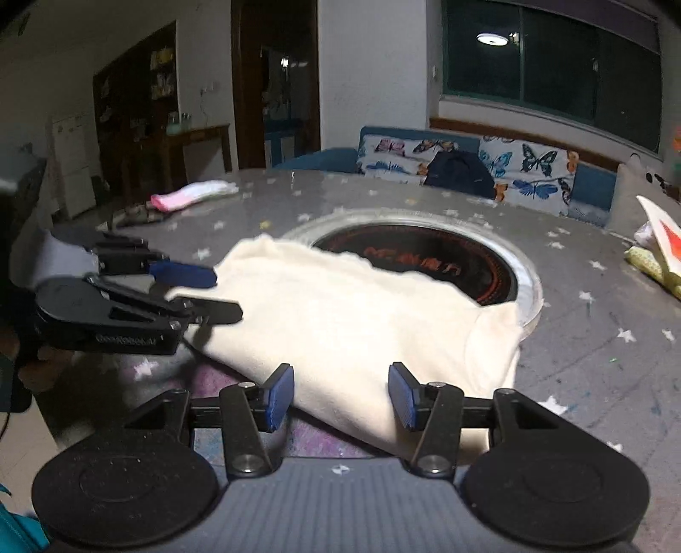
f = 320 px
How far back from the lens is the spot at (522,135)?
177 cm
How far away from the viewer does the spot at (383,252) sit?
36 cm
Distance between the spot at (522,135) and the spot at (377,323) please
232 cm
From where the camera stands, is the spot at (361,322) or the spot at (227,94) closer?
the spot at (361,322)
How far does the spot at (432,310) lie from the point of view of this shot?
22 cm
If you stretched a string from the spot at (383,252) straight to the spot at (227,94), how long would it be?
279 cm
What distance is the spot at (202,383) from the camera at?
19 cm
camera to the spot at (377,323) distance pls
21 cm
